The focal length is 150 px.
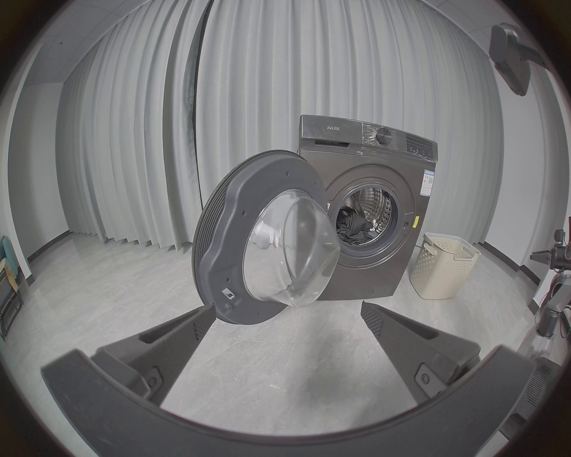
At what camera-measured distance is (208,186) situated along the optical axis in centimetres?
103.9

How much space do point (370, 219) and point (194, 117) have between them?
4.411ft

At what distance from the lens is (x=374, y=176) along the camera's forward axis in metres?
0.513

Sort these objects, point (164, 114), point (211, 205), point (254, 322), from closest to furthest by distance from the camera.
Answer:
1. point (211, 205)
2. point (254, 322)
3. point (164, 114)

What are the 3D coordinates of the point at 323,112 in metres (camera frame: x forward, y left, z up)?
(0.846, -0.253, 0.753)

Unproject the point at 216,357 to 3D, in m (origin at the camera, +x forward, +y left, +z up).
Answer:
(0.476, 0.272, -0.517)

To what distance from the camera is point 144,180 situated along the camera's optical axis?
0.868m

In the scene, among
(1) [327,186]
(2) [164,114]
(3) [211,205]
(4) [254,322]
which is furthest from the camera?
(2) [164,114]

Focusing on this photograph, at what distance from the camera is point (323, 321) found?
65.7 centimetres

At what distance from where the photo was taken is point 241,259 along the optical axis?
0.895 ft

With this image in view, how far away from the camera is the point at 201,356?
467 mm

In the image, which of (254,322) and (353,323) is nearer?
(254,322)

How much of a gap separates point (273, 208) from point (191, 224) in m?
1.131

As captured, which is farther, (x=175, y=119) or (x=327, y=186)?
(x=175, y=119)

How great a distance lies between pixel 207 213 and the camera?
229 millimetres

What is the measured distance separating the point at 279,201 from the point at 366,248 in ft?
1.788

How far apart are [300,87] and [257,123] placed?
40.4 cm

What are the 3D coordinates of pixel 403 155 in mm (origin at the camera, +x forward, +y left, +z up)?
(458, -445, 272)

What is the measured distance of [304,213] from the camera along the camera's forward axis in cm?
33.5

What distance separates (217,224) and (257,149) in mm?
876

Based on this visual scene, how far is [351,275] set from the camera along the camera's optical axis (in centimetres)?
68.4

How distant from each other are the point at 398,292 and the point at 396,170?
2.442 feet
